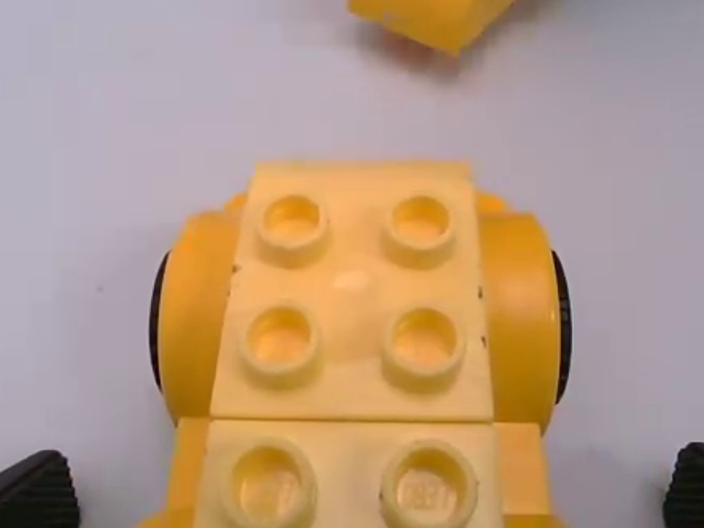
Prompt: depth from camera for the spot at 361,193
Options: 85 mm | 370 mm | 177 mm
Response: 85 mm

Prompt: Measure the straight-line distance from the spot at 69,328 to the spot at 7,388. Measure in mm. Roughly is fine.
Response: 15 mm.

Prompt: Are the camera and the spot at 555,333 separated by more than 53 mm?
Options: Yes | No
Response: Yes

Prompt: Tell me the distance from the viewpoint to the spot at 69,328.
Options: 58 mm | 120 mm | 28 mm
Response: 120 mm

Prompt: Of the two, the spot at 61,314 and the spot at 127,83, which one is farther back?
Options: the spot at 127,83 | the spot at 61,314
Response: the spot at 127,83

Prompt: How far away does the spot at 517,150 sit from the point where this was shot?
Options: 235 mm | 83 mm | 140 mm
Response: 140 mm

